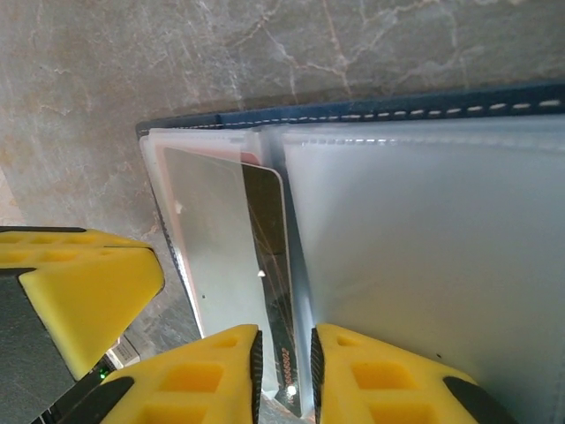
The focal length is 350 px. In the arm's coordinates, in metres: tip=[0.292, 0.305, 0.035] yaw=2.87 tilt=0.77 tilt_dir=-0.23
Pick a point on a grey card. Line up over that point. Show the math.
Grey card: at (213, 239)
Going straight down, the gripper lands at: (305, 323)
Gap right in the picture ≈ -0.041 m
Gap up in the picture ≈ 0.010 m
Picture right, in the arm's axes = (cos(yaw), sin(yaw)) = (cos(2.87), sin(2.87)) = (-0.963, 0.268)
Picture up, in the arm's axes = (-sin(yaw), cos(yaw)) = (-0.268, -0.963)
Move = gap right · picture right + gap up · picture up = -0.041 · (-0.963, 0.268) + 0.010 · (-0.268, -0.963) = (0.037, -0.021) m
Target = tip + move = (0.292, 0.305) + (0.037, -0.021) = (0.329, 0.284) m
Distance to move = √(0.037² + (-0.021)²) = 0.043 m
Lined up already (within 0.02 m)? 0.043 ≥ 0.02, so no
